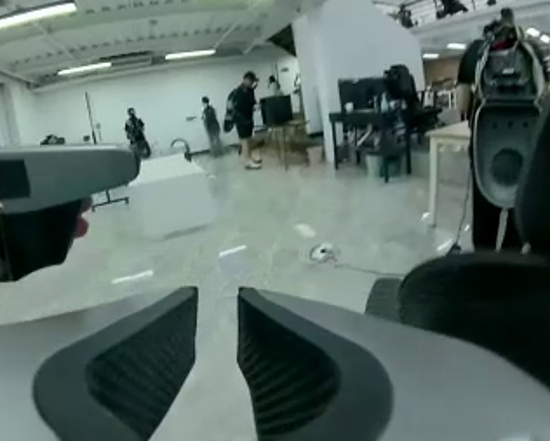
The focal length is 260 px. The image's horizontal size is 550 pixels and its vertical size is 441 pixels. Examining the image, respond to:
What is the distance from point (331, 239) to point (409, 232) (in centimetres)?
67.4

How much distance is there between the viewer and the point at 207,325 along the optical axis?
1.52m

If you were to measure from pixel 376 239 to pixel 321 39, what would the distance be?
140.26 inches

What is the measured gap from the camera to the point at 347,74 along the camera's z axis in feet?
14.12

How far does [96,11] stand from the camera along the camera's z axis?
7.966 ft

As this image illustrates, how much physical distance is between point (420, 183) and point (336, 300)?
2.19 metres

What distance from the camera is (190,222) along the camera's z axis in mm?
2777

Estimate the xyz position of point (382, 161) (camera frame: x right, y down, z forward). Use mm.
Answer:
(1413, -721, 3359)

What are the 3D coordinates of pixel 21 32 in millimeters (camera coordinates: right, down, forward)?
(-3658, -2620, 2055)

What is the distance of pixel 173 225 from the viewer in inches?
106.67

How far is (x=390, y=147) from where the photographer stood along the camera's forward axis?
3286mm

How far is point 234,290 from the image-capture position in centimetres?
180.8

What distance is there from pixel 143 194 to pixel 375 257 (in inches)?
86.38

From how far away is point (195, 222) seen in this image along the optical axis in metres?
2.80

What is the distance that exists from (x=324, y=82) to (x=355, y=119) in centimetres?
124.1

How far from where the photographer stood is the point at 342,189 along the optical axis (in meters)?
3.32

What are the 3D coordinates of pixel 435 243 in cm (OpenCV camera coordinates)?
(127.2, 21.6, 204.3)
